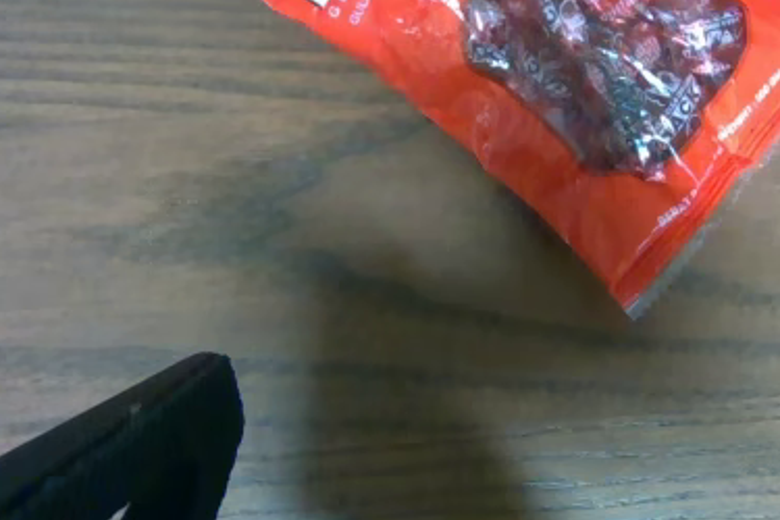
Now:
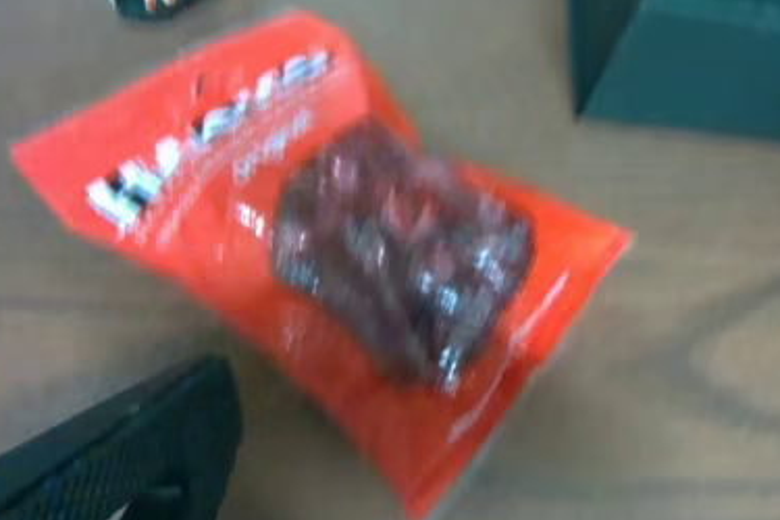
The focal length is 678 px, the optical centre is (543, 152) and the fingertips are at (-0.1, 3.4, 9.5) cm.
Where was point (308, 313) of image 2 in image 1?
[502, 98]
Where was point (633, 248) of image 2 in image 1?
out of view
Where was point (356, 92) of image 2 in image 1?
out of view
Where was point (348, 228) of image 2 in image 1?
[544, 8]
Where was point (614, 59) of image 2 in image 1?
out of view
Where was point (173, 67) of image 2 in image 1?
out of view
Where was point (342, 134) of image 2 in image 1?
out of view
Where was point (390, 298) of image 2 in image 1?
[589, 82]
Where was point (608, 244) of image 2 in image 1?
out of view
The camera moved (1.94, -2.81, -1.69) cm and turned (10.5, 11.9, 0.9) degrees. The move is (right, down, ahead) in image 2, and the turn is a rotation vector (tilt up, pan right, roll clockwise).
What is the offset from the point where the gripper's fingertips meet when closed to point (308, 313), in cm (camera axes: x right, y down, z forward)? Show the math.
Same point in image 1: (502, 98)
Lens distortion: small
With the camera's turn undone = (502, 98) rotated by (-10.5, -11.9, -0.9) degrees = (356, 225)
Disparity in y = 225 − 313 = -88 px
Pixels from centre = 225 − 152 = 73 px
Depth = (focal length × move down − pixels from centre × move ahead) / disparity = (678 × (-2.81) − 73 × (-1.69)) / (-88) = (-1905.18 − (-123.37)) / (-88) = -1781.81 / (-88) = 20.2 cm
Right of the camera = (x − centre x) × depth / focal length = (308 − 543) × 20.2 / 678 = -7.0 cm
Down from the camera = (y − centre y) × depth / focal length = (313 − 152) × 20.2 / 678 = 4.8 cm
From the fingertips = (right, down, depth) − fingertips = (-7.0, 4.8, 20.2) − (-0.1, 3.4, 9.5) = (-6.9, 1.4, 10.7) cm
Is that point where the fingertips would close? no
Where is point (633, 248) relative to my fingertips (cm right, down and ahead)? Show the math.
Same point in image 1: out of view, so can't triangulate
Estimated depth ≈ 26.6 cm
Right of the camera = (x − centre x) × depth / focal length = (633 − 543) × 26.6 / 678 = 3.5 cm
Down from the camera = (y − centre y) × depth / focal length = (248 − 152) × 26.6 / 678 = 3.8 cm
From the fingertips = (right, down, depth) − fingertips = (3.5, 3.8, 26.6) − (-0.1, 3.4, 9.5) = (3.6, 0.4, 17.1) cm
Is that point where the fingertips would close? no
